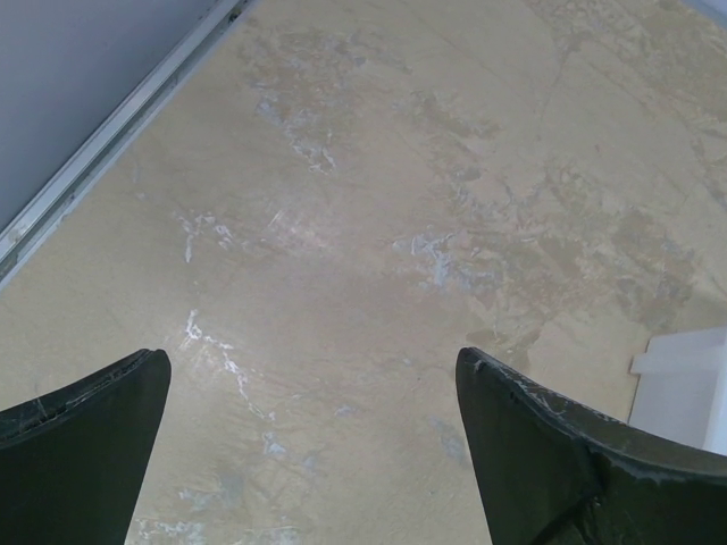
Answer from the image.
- if the hand moves 4 centimetres straight ahead, does it still fall short of the white bin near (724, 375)
(Y/N)
- Y
- Find the left/right offset of the white bin relative to the tips of the gripper. Round it. Say it as you would aloud.
- right: twenty-two centimetres
